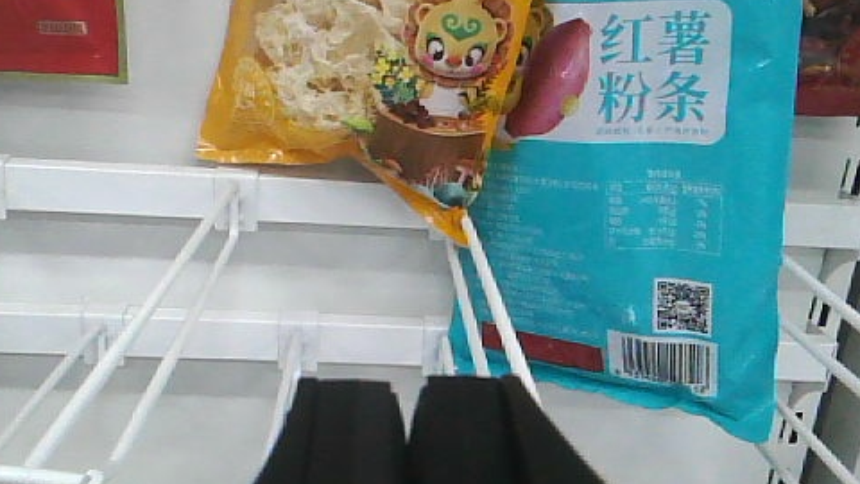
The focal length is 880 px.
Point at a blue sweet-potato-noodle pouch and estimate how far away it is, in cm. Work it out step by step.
Pixel: (647, 128)
Opposite edges: (506, 103), (790, 123)
Size in pixels = √((790 − 506)² + (123 − 103)²) = 285 px
True size ≈ 13.8 cm
Distance = focal length × true size ÷ size in pixels = 880 × 13.8 ÷ 285 = 42.6 cm
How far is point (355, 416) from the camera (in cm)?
10.8
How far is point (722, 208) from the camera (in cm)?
43.9
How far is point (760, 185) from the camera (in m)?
0.43
